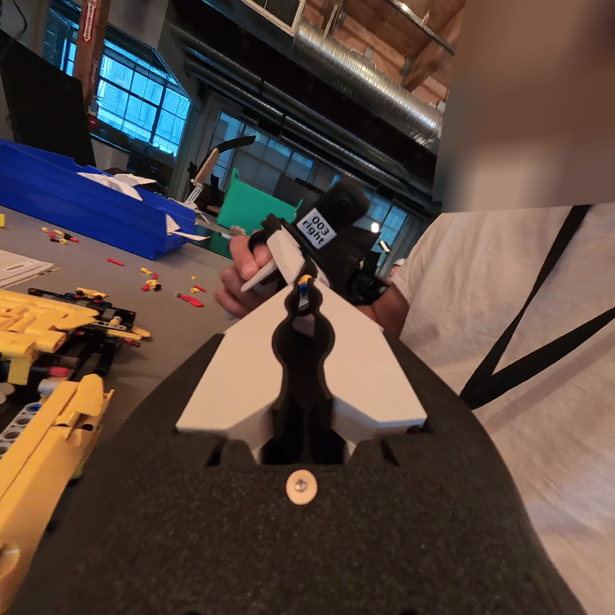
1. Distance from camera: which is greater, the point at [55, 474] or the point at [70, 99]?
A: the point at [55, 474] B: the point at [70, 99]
B
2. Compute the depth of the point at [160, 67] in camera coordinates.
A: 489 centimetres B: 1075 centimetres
A
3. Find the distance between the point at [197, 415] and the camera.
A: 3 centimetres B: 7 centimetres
B
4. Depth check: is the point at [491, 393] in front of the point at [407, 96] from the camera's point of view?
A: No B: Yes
B
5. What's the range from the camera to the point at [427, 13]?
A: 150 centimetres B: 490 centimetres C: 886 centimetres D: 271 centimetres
D
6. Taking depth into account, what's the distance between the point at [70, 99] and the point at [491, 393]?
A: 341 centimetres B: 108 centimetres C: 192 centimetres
C
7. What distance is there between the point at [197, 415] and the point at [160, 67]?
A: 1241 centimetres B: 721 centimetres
B
